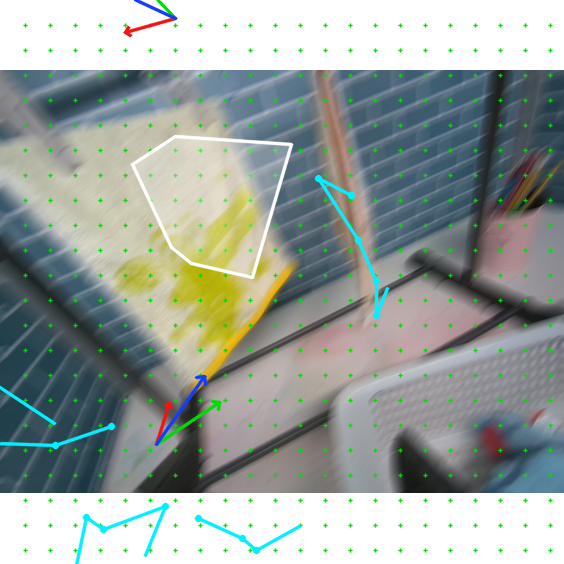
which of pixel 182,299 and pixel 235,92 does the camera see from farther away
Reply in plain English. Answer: Of pixel 182,299 and pixel 235,92, the more remote from the camera is pixel 235,92.
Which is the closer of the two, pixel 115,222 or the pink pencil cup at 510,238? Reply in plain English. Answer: Between pixel 115,222 and the pink pencil cup at 510,238, the one closer to the camera is pixel 115,222.
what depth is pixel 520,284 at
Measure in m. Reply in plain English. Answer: The camera's distance to pixel 520,284 comes out to 0.419 m.
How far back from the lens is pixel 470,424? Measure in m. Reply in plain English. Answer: Relative to the camera, pixel 470,424 sits at a depth of 0.271 m.
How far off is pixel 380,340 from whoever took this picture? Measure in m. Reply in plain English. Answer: The z-distance from the camera to pixel 380,340 is 0.426 m.
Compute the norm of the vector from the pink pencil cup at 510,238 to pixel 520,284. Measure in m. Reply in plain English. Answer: Taking depth into account, the pink pencil cup at 510,238 and pixel 520,284 are 0.081 m apart.
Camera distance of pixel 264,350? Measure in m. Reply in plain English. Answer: As far as I can tell, pixel 264,350 is 0.499 m from the camera.
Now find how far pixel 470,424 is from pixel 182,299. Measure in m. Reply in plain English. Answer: The Euclidean distance from pixel 182,299 to pixel 470,424 measures 0.366 m.
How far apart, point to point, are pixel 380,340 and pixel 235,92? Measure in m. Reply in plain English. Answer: Straight-line distance, pixel 380,340 to pixel 235,92: 0.488 m.
